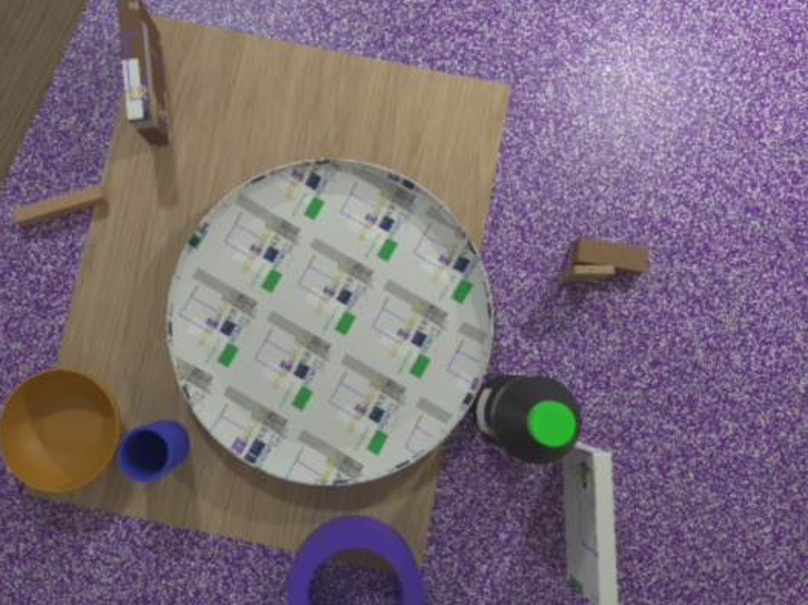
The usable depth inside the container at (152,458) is 7.2 centimetres.
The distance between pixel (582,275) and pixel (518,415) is 15.4 centimetres.
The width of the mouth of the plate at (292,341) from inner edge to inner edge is 27.5 centimetres.
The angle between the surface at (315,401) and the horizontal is 0 deg.
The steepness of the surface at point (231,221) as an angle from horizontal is 27 deg.
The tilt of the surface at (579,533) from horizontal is 90 deg.
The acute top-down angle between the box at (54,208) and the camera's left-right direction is 17 deg.
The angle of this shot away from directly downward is 6 deg.
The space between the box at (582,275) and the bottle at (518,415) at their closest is 9.0 centimetres.
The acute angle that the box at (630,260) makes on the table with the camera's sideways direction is 9 deg.
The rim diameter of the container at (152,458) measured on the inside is 3.7 centimetres.
